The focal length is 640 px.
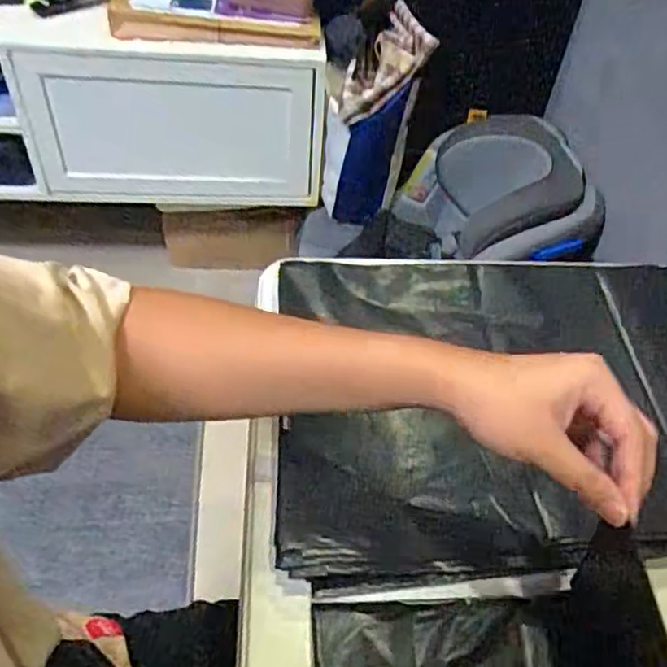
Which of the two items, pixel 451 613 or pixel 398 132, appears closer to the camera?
pixel 451 613

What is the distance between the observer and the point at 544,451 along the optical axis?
14.63 inches

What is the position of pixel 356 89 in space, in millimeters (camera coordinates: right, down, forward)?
(47, -477, 1222)

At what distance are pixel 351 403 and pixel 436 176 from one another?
104.2cm

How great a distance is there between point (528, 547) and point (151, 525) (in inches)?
36.48

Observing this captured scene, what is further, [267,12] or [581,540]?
[267,12]

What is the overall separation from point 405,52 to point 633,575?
1.01 metres

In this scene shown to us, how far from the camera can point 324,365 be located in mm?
413

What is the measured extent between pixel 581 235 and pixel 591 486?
0.83 m

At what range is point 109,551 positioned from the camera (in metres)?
1.20

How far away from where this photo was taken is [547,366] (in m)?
0.38

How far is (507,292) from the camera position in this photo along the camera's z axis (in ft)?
2.07

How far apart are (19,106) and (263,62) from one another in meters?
0.48

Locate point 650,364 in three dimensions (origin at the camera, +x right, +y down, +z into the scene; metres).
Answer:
(0.324, 0.031, 0.627)

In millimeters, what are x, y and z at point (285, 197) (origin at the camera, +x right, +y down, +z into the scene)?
(-106, -307, 1434)

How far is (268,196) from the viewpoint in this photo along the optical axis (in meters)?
1.42

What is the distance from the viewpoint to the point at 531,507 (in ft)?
1.60

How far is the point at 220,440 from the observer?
1.25 metres

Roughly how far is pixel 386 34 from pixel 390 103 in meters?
0.23

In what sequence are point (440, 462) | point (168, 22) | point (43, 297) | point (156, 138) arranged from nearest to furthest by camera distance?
point (43, 297)
point (440, 462)
point (168, 22)
point (156, 138)

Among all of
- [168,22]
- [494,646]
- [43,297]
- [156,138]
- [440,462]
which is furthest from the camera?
[156,138]

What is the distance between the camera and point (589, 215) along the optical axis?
105.7 centimetres

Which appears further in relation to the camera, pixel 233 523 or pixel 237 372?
pixel 233 523
